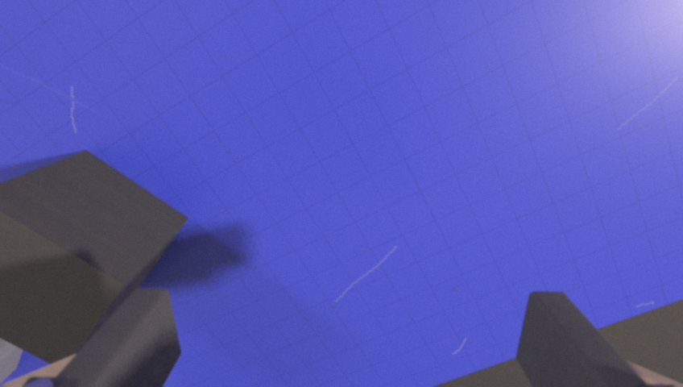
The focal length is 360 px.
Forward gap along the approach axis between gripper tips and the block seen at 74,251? 0.029 m
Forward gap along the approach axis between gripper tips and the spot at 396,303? 0.075 m
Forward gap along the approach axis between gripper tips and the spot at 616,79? 0.072 m
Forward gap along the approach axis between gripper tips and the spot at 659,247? 0.073 m
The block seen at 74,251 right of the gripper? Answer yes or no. No
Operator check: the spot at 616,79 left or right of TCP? Right
